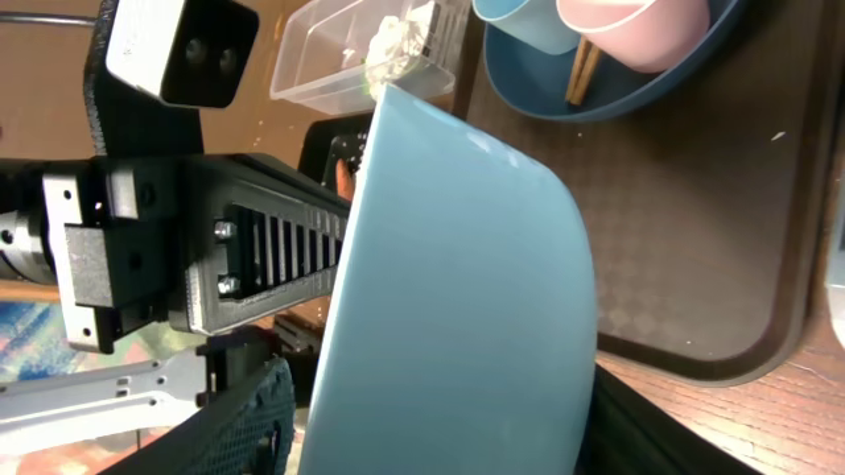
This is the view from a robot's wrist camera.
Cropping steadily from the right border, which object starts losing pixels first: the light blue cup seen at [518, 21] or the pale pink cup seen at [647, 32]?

the pale pink cup

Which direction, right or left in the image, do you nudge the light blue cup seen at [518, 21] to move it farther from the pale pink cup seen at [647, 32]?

left

